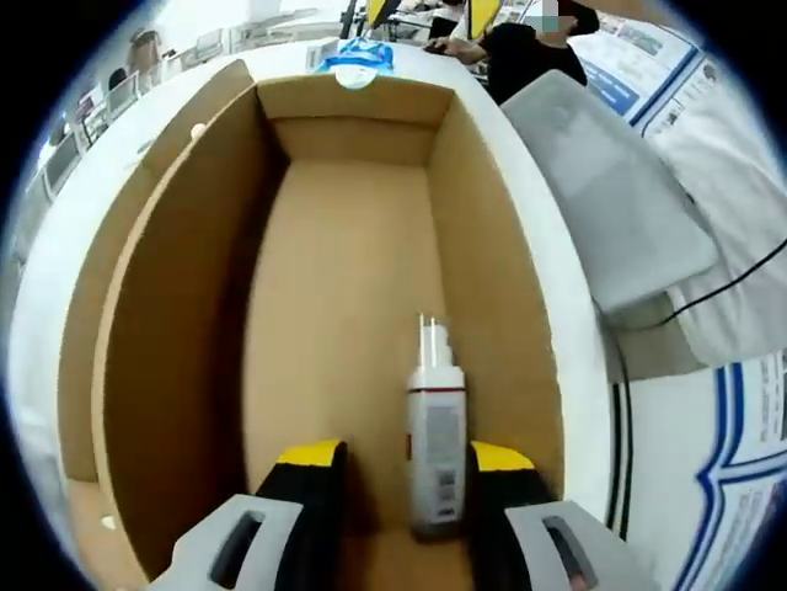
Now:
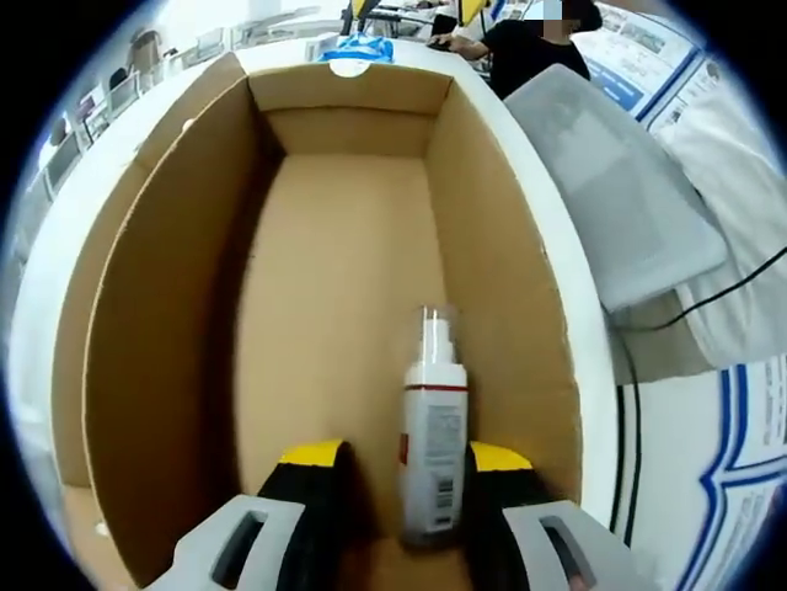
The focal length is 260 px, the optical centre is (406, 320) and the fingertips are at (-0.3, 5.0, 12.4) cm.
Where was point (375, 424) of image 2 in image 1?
[376, 424]
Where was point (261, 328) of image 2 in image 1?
[268, 331]
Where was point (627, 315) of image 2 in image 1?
[621, 316]
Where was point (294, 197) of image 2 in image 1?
[300, 203]
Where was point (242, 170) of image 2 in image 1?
[251, 177]
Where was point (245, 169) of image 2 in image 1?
[253, 175]
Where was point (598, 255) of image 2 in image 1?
[593, 258]
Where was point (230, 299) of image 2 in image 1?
[239, 303]
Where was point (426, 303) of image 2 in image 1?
[422, 311]
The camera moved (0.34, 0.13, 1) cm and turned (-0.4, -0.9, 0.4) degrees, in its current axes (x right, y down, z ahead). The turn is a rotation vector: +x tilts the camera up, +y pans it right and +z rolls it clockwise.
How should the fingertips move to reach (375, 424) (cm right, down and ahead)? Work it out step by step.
Same point in image 1: (376, 424)
Lens distortion: small
With the camera's turn undone = (376, 424) rotated by (0.4, 0.9, -0.4) degrees = (381, 422)
Disparity in x = 381 − 375 = 6 px, too small to triangulate
Estimated depth ≈ 12.8 cm
Right of the camera ≈ -1.7 cm
Down from the camera ≈ 5.5 cm
Offset = (right, down, depth) − fingertips = (-1.7, 5.5, 12.8) − (-0.3, 5.0, 12.4) = (-1.4, 0.5, 0.4) cm
Between the fingers? yes
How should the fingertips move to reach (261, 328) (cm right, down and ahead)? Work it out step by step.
Same point in image 1: (268, 331)
Lens distortion: too large to triangulate
Estimated depth ≈ 13.2 cm
Right of the camera ≈ -8.3 cm
Down from the camera ≈ 0.4 cm
Offset = (right, down, depth) − fingertips = (-8.3, 0.4, 13.2) − (-0.3, 5.0, 12.4) = (-8.0, -4.6, 0.8) cm
Between the fingers? no
